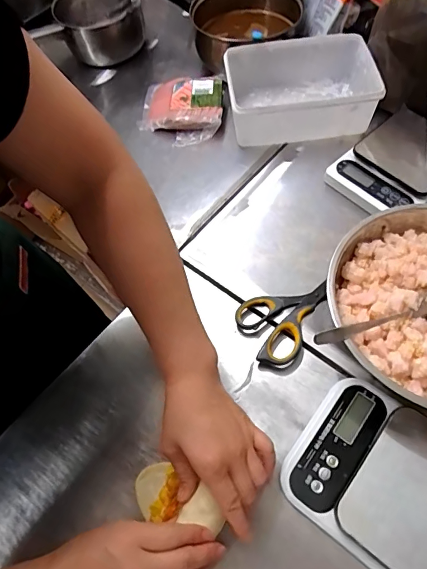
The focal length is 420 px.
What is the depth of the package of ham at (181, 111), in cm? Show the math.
Opposite edges: (142, 113), (223, 113)
Physical size ≈ 13.3 cm
Apparent size = 223 - 142 = 81 px
Depth = focal length · physical size / apparent size = 420 · 13.3 / 81 = 69.0 cm
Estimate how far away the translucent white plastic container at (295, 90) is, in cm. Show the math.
Opposite edges: (230, 101), (383, 82)
Physical size ≈ 24.1 cm
Apparent size = √((383 - 230)² + (101 - 82)²) = 154 px
Depth = focal length · physical size / apparent size = 420 · 24.1 / 154 = 65.7 cm
